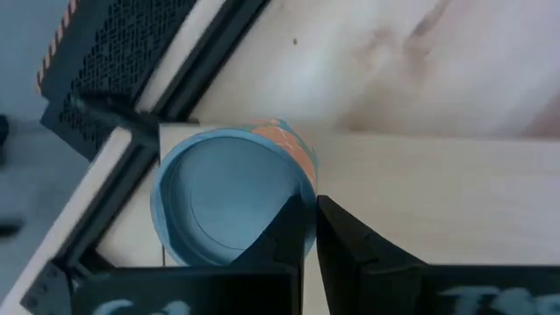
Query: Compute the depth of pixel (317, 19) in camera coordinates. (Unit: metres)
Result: approximately 0.207 metres
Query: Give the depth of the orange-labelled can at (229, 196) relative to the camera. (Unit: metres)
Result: approximately 0.113 metres
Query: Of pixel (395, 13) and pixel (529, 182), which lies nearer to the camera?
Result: pixel (529, 182)
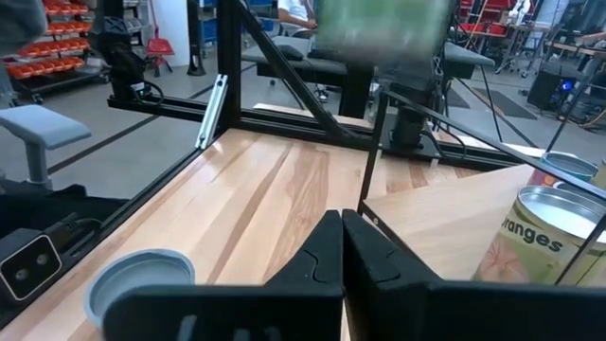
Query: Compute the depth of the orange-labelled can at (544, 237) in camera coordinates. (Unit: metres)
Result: approximately 0.211 metres
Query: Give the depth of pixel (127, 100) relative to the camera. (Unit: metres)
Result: approximately 0.674 metres
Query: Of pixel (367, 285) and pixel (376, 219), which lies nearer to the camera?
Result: pixel (367, 285)
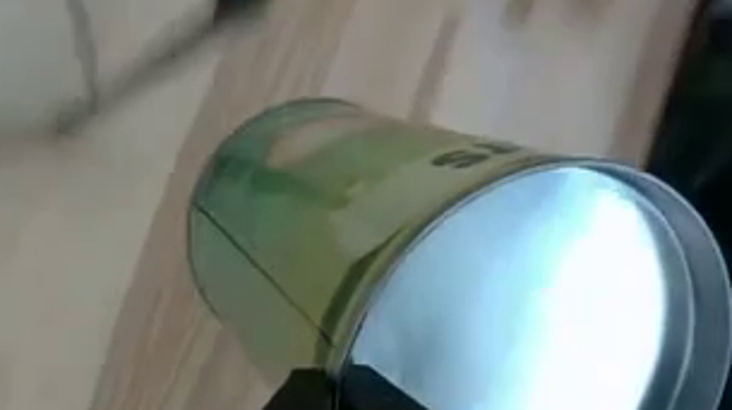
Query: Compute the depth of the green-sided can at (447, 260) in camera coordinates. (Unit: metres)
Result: approximately 0.127 metres
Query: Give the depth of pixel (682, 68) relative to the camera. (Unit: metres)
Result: approximately 0.453 metres
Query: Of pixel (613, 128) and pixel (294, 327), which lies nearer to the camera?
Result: pixel (294, 327)
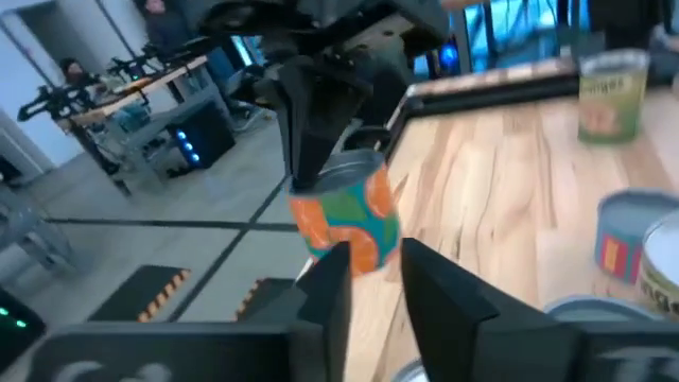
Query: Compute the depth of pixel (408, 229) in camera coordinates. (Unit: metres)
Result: approximately 0.450 metres
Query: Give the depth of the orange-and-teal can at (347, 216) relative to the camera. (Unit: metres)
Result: approximately 0.185 metres
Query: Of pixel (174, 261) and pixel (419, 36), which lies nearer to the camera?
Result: pixel (419, 36)
